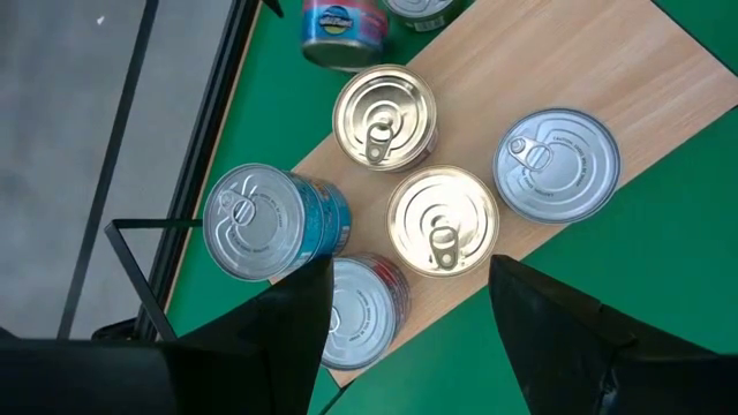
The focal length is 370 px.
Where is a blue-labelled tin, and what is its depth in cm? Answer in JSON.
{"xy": [344, 23], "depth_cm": 32.1}
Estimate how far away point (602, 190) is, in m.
0.26
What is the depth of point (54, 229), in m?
1.66
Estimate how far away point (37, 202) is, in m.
1.69
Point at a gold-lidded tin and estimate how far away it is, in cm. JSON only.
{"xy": [442, 212], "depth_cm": 28.4}
